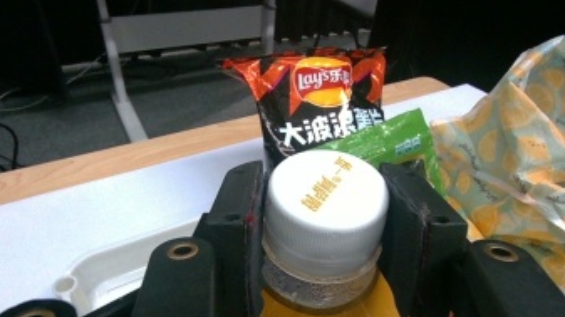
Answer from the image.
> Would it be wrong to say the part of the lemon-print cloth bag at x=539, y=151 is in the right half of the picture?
no
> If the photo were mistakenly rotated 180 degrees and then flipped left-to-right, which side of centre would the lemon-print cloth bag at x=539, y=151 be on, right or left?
right
